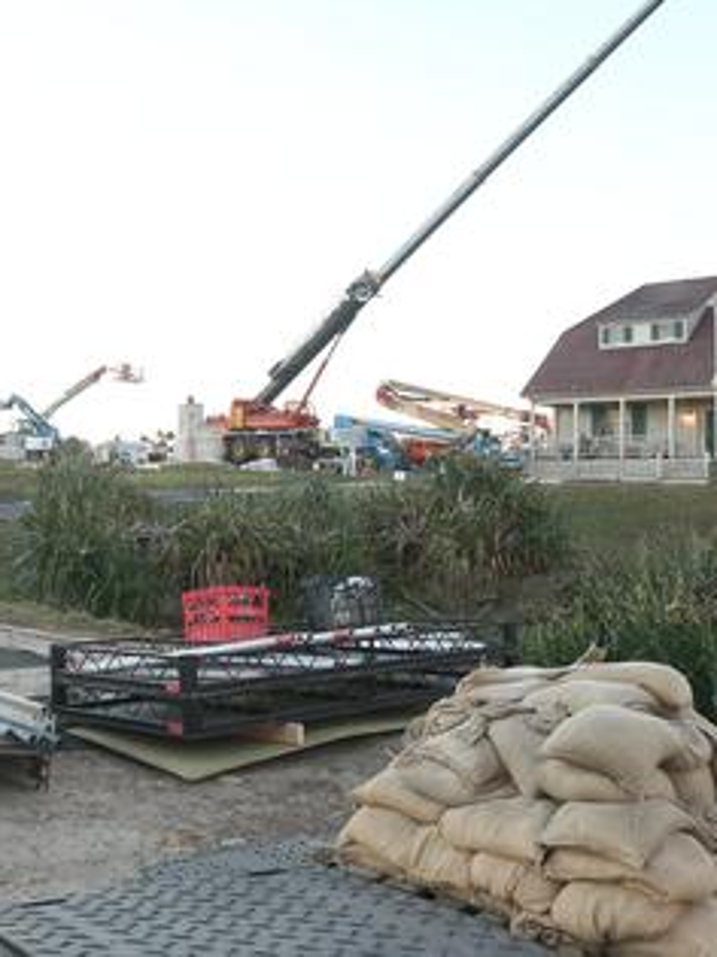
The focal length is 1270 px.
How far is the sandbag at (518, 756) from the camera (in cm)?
466.4
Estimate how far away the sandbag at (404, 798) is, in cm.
485.9
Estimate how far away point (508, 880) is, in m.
4.301
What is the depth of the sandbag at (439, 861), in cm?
456.2
